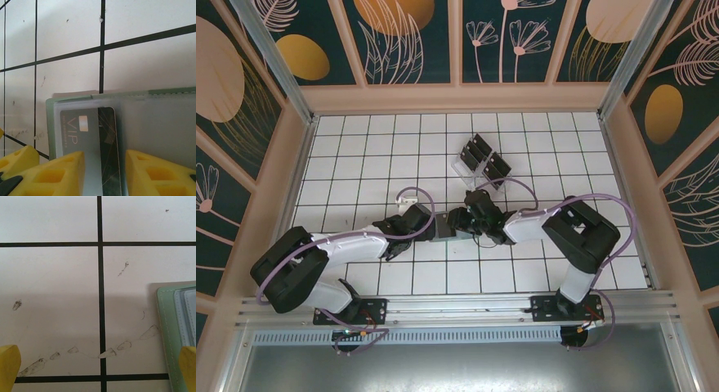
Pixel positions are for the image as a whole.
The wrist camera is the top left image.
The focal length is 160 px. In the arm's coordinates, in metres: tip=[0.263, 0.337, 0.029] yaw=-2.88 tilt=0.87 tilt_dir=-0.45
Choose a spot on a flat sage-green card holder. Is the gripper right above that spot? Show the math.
Flat sage-green card holder: pixel (183, 130)
Where the gripper would land: (118, 154)
Gap right in the image ≈ 0.038 m
Gap up in the image ≈ 0.017 m
Image right, in the arm's axes = (cos(yaw), sin(yaw)) = (cos(-2.88), sin(-2.88)) = (-0.966, -0.259)
Image up, in the arm's axes = (-sin(yaw), cos(yaw)) = (0.259, -0.966)
Move = gap right × image right + gap up × image up = 0.038 × (-0.966, -0.259) + 0.017 × (0.259, -0.966) = (-0.032, -0.026) m
Goal = tip + move = (0.263, 0.337) + (-0.032, -0.026) = (0.231, 0.311) m
Distance to move = √((-0.032)² + (-0.026)²) = 0.041 m
Lined up (within 0.02 m)? 0.041 ≥ 0.02, so no
